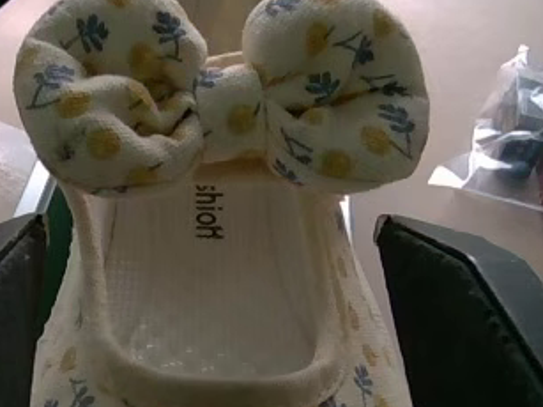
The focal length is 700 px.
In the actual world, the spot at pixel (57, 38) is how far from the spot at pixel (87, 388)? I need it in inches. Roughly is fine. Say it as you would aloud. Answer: two inches
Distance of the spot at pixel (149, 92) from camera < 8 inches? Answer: yep
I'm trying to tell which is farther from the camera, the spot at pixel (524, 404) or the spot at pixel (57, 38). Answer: the spot at pixel (57, 38)
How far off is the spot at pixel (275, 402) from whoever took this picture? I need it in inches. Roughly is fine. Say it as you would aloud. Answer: five inches
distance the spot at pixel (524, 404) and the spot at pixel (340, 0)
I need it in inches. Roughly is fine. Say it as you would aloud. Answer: two inches
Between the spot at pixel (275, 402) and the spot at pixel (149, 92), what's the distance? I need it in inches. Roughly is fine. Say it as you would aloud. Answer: two inches
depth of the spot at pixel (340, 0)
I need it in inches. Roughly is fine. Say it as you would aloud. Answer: four inches
